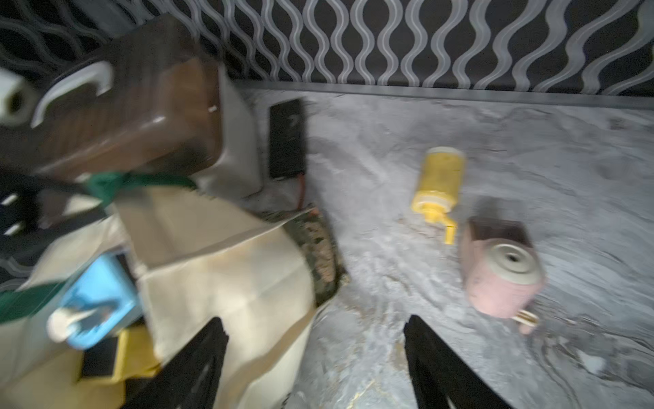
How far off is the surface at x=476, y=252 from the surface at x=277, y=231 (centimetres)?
21.8 centimetres
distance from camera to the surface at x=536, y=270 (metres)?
0.211 metres
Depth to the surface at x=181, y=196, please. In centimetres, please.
22.8 centimetres
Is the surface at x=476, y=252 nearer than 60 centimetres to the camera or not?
yes
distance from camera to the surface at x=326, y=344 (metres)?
0.318 metres
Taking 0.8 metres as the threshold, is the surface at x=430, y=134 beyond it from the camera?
no
